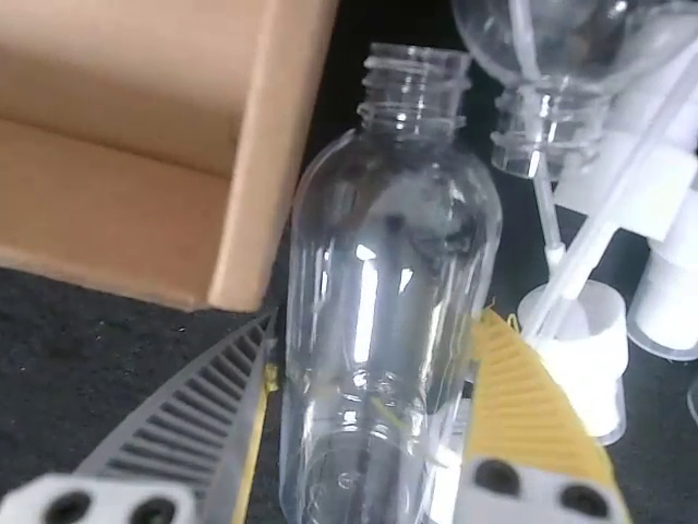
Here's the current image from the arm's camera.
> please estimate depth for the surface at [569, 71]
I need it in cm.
8.0 centimetres
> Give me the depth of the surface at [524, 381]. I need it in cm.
9.9 centimetres
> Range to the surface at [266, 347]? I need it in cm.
11.3 centimetres
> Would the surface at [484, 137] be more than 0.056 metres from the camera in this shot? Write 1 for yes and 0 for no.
1
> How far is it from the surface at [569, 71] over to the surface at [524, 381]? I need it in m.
0.058 metres
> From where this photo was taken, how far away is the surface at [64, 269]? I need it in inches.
3.0 inches
